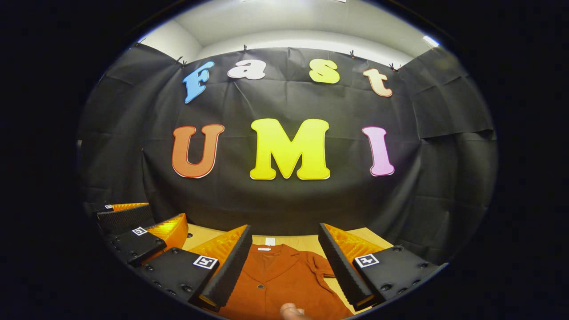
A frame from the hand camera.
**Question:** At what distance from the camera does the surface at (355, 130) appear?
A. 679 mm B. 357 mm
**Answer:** A

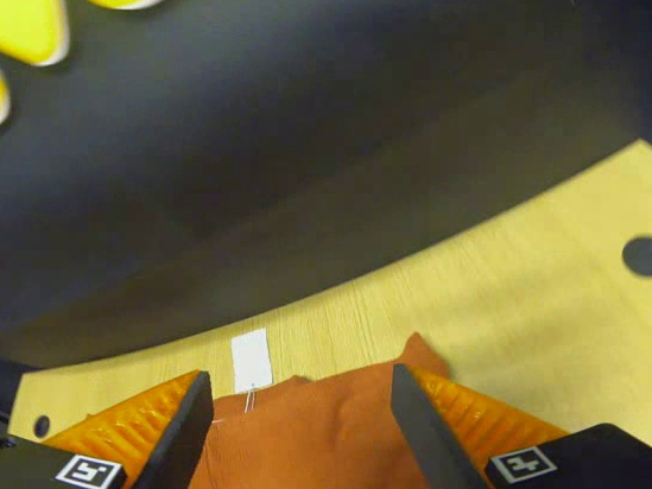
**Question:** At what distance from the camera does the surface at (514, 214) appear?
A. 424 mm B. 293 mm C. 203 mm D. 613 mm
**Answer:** A

